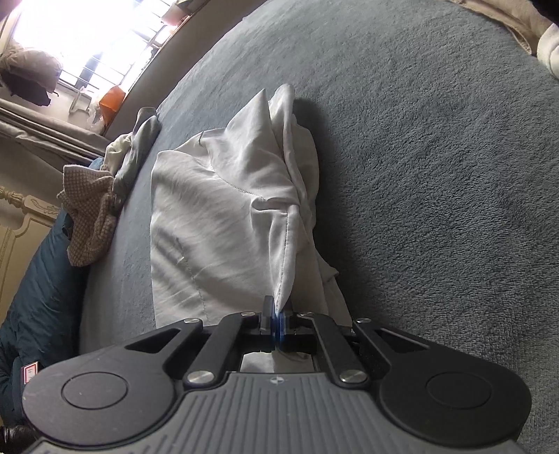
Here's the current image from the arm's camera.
Which one is closer to the lens, the spot at pixel x=367, y=97 or the spot at pixel x=80, y=83, in this image?
Answer:
the spot at pixel x=367, y=97
Which one is closer to the lens, the spot at pixel x=369, y=126 or the spot at pixel x=140, y=241, in this image?
Answer:
the spot at pixel x=369, y=126
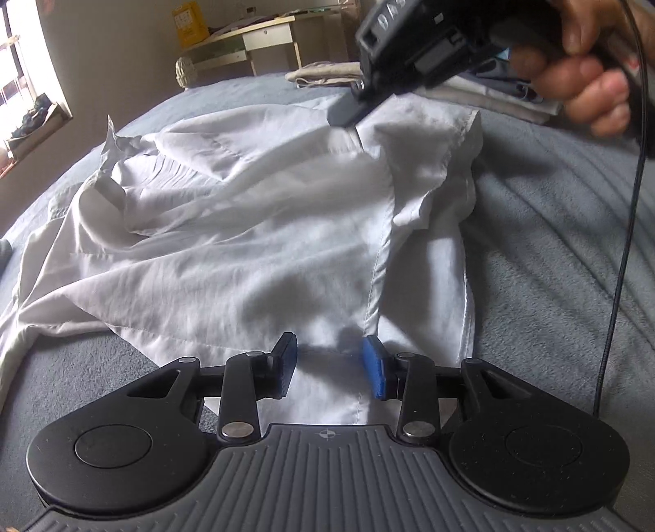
Which one is closer to the lens, the spot at pixel x=419, y=177 or the spot at pixel x=385, y=267, in this image?
Answer:
the spot at pixel x=385, y=267
Which one is closer to the lens, the spot at pixel x=192, y=499 or the spot at pixel x=482, y=90, in this image?
Answer:
the spot at pixel x=192, y=499
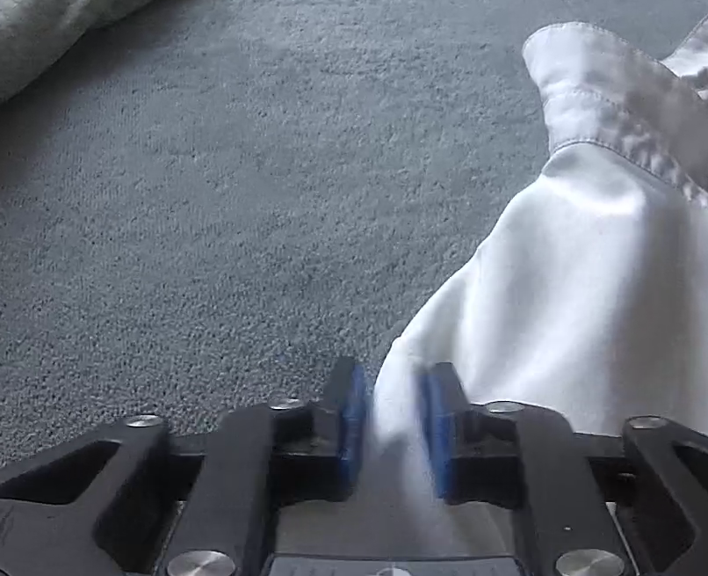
Which one is closer to the lens, the spot at pixel x=134, y=188 or the spot at pixel x=254, y=398, in this image?
Answer:
the spot at pixel x=254, y=398
Which one is closer to the lens, the spot at pixel x=572, y=117 or the spot at pixel x=467, y=18, in this image?
Answer:
the spot at pixel x=572, y=117
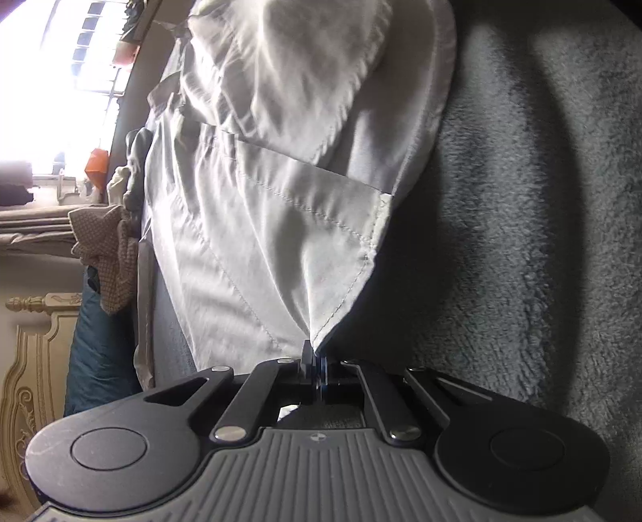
Which one is closer to the lens, the spot at pixel x=493, y=201 or the spot at pixel x=172, y=255, in this image?
Answer:
the spot at pixel x=493, y=201
Which one is closer to the lens, the spot at pixel x=539, y=94 or the spot at pixel x=419, y=281, in this image?
Answer:
the spot at pixel x=539, y=94
